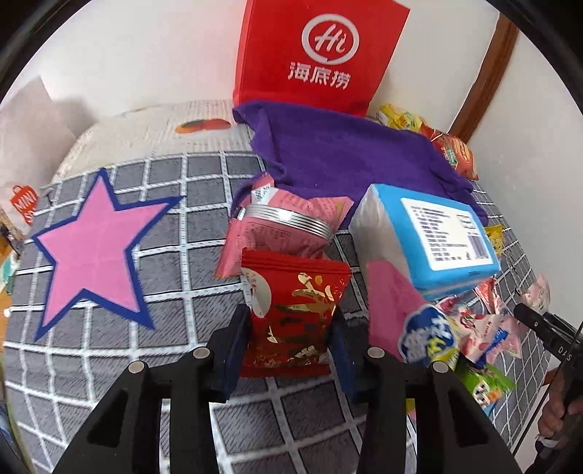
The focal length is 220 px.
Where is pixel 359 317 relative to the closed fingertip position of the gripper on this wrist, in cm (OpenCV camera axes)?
(5.4, 1.4, 2.8)

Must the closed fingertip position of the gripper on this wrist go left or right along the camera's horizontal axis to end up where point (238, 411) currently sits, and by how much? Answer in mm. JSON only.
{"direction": "left", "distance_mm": 29}

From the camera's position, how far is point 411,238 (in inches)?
5.33

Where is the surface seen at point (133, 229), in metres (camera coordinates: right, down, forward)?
(-0.132, -0.020, 0.158)

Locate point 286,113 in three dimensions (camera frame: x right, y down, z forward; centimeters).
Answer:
(-0.2, -20.0, 27.8)

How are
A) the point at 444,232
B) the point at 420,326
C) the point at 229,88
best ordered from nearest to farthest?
1. the point at 420,326
2. the point at 444,232
3. the point at 229,88

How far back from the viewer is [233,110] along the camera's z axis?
0.837ft

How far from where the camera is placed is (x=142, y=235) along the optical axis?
0.158 m

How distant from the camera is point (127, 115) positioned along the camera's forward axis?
0.264m

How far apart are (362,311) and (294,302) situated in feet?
0.288

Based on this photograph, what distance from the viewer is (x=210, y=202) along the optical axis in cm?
19.0

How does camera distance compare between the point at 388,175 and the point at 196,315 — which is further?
the point at 388,175

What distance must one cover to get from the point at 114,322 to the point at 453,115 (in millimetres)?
898

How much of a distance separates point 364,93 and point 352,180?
0.185m

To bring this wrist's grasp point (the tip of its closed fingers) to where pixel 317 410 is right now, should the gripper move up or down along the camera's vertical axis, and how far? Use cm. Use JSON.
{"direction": "down", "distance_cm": 6.6}

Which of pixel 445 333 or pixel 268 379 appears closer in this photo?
pixel 445 333

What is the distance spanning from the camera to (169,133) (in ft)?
0.807

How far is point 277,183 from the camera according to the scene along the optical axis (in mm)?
162

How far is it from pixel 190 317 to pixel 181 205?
102 mm

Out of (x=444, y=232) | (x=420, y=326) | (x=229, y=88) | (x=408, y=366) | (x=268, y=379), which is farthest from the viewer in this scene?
(x=229, y=88)

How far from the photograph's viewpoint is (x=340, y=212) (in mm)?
159

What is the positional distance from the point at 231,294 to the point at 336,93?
328mm

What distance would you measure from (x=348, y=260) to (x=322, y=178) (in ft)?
0.347

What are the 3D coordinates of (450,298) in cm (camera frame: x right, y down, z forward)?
(16.5, 4.7, 18.0)

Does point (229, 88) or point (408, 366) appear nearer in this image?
point (408, 366)

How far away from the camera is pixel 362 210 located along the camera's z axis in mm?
177

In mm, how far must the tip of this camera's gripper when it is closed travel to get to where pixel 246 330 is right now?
39
